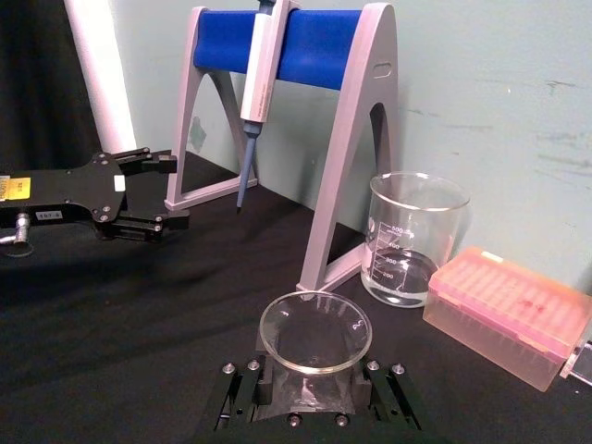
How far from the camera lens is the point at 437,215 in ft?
1.056

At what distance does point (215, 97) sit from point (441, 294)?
0.539 m

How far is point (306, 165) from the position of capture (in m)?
0.551

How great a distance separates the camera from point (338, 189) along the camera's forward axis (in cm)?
33.8

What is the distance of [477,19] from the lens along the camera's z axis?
0.327 metres

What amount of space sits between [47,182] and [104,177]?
44 mm

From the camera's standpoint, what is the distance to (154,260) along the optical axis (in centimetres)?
43.5

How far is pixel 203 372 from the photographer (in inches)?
11.74

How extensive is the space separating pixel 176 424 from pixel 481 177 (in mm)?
351

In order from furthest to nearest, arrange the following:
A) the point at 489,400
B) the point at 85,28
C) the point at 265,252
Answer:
1. the point at 85,28
2. the point at 265,252
3. the point at 489,400

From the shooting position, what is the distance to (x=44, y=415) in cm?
26.1

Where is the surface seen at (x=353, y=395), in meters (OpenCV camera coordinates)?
(0.023, 0.067, 0.140)

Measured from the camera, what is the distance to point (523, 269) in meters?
0.348

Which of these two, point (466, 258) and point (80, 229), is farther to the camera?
point (80, 229)

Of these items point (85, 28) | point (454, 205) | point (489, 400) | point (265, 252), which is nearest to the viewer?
point (489, 400)

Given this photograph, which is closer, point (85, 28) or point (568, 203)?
point (568, 203)

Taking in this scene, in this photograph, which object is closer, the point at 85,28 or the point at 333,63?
the point at 333,63

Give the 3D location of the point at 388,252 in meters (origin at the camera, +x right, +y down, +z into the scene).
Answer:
(0.092, 0.029, 0.352)

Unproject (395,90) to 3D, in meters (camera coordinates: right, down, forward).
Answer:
(0.097, -0.126, 0.346)

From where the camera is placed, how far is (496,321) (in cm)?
30.2

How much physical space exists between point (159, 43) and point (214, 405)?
80.0 cm

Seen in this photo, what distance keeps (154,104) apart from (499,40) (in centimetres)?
75.1

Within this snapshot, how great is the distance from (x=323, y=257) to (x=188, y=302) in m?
0.145
